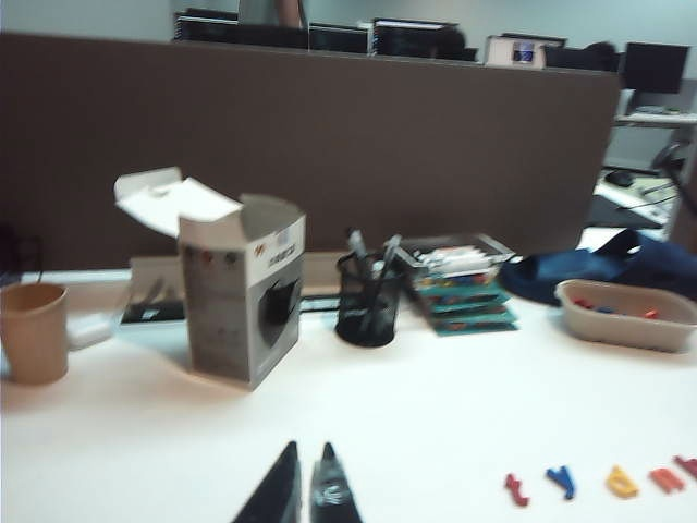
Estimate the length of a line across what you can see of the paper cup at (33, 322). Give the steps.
Actual size ~ 10.8 cm
Edges: (33, 283), (33, 384)
Size in pixels = 384 - 283 = 101 px
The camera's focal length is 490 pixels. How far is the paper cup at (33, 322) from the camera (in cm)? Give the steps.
Distance from the camera = focal length * actual size / size in pixels = 490 * 10.8 / 101 = 52.4 cm
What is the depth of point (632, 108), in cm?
415.1
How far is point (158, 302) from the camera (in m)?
0.723
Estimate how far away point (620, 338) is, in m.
0.687
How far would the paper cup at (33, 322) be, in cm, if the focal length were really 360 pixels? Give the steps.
Distance from the camera = focal length * actual size / size in pixels = 360 * 10.8 / 101 = 38.5 cm
